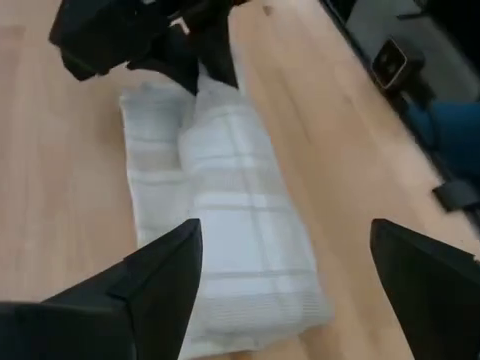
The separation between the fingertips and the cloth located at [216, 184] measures 110mm.
